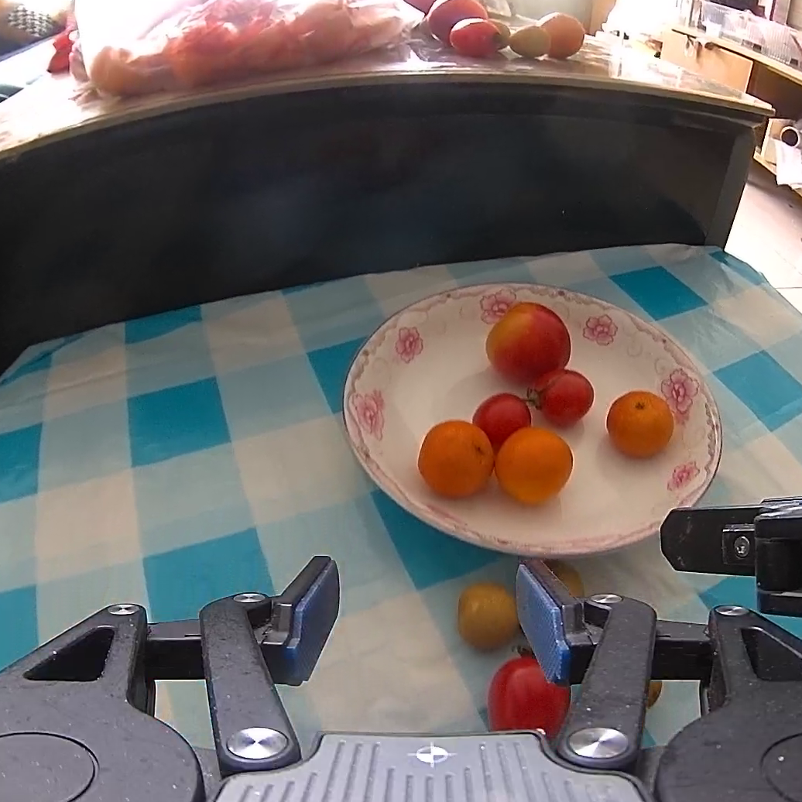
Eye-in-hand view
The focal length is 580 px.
Point to a white flowered plate, then give the depth in millimetres. Don't guess: give none if it isn't shown.
Answer: (386, 449), 265mm
Does the photo show a red apple?
Answer: Yes.
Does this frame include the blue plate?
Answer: No.
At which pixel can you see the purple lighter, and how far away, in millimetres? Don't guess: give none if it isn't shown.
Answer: none
Where in the image do you see a yellow-brown fruit, and how far from the camera (in millimetres)? Don't guess: give none if it isn't shown.
Answer: (484, 615), 210mm
